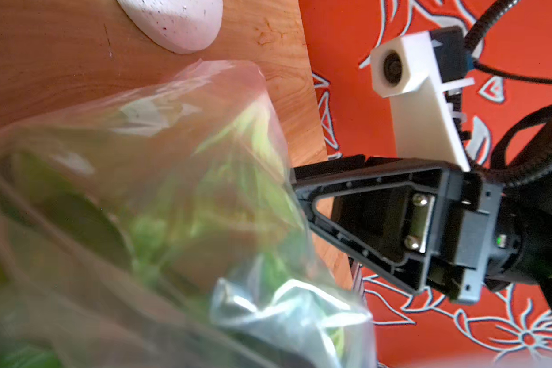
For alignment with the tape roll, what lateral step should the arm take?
2.0 inches to the left
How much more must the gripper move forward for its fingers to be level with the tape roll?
6.7 inches
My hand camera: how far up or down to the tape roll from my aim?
3.3 inches up
